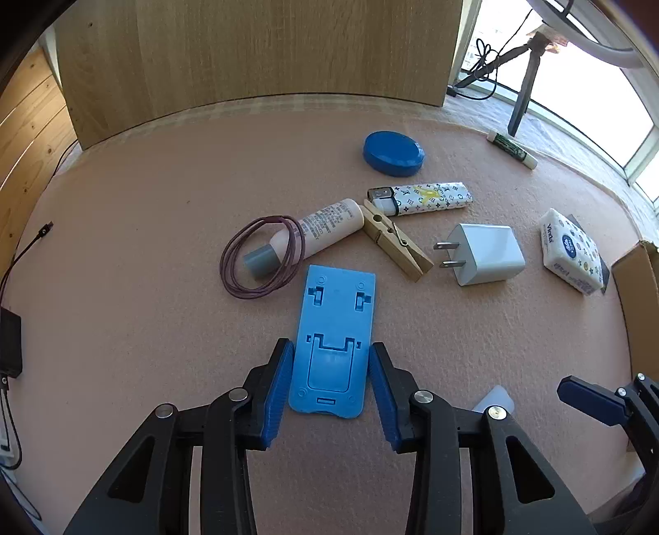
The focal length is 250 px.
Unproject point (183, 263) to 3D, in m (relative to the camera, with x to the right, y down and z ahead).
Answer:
(-0.095, -0.011, 0.143)

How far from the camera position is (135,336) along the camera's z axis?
0.400 feet

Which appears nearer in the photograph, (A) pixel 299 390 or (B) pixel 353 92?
(A) pixel 299 390

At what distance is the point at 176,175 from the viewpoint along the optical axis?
0.177 meters

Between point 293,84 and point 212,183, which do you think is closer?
point 212,183

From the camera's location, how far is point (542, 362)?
12.5 cm

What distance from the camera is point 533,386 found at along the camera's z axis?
119 mm

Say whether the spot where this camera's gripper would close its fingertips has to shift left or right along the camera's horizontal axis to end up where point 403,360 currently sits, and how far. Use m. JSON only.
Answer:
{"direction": "right", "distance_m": 0.039}

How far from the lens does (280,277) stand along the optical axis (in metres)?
0.133

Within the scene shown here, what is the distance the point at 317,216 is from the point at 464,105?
326mm

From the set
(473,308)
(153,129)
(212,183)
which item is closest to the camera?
(473,308)

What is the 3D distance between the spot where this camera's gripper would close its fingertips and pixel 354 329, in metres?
0.017

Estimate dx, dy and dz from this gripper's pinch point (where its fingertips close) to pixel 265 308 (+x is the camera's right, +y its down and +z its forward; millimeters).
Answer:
(-36, -19, 4)

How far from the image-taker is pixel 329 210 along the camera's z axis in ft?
0.462

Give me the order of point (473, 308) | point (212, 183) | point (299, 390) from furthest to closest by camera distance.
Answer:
point (212, 183)
point (473, 308)
point (299, 390)

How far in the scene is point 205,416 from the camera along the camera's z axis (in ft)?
0.233

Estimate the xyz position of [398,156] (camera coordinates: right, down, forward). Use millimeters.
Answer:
(52, -97, 175)

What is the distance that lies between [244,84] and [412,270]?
0.919 feet

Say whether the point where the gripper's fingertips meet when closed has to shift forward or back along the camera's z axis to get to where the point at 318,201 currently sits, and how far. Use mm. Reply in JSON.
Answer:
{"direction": "forward", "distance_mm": 36}

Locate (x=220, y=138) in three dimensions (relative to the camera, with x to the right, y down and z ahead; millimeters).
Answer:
(-106, -137, 198)

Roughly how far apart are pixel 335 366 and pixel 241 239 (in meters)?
0.093

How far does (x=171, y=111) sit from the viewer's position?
225 millimetres

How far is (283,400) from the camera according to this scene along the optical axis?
0.303 feet

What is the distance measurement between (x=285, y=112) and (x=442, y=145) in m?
0.163

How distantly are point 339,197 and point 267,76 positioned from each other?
19.9 cm

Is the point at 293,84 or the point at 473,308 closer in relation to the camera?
the point at 473,308

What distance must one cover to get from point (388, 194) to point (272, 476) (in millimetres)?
182
